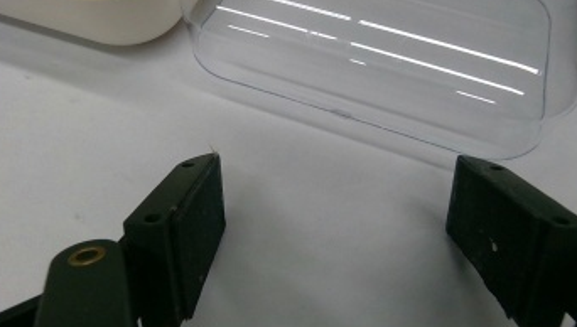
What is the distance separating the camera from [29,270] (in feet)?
0.334

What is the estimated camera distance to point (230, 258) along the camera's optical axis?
10.1 cm

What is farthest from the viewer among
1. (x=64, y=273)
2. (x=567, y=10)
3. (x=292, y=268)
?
(x=567, y=10)

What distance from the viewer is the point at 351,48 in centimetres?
13.8

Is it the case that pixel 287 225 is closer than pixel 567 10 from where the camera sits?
Yes

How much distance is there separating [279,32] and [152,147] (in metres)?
0.065

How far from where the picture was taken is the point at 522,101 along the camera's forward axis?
0.125 meters

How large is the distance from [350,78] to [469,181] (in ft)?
0.208

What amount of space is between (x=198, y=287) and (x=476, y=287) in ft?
0.237

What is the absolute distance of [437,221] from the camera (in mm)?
105

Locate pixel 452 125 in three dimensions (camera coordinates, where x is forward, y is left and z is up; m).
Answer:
(0.120, -0.055, 0.013)

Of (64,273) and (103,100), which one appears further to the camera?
(103,100)

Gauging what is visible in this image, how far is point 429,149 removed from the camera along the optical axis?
11.6 cm

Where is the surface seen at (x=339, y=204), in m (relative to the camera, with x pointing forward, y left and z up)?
(0.108, -0.015, -0.012)

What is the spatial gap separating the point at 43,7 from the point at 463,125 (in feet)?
0.475

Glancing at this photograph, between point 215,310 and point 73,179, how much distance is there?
61 millimetres

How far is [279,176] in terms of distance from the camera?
113mm

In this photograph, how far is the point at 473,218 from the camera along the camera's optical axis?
0.263 feet

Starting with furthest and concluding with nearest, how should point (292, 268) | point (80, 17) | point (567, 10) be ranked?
point (567, 10) > point (80, 17) > point (292, 268)

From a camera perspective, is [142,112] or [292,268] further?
[142,112]

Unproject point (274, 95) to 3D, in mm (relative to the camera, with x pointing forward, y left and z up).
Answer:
(128, 5, 24)

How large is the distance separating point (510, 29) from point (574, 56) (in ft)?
0.083

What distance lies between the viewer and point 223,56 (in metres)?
0.137
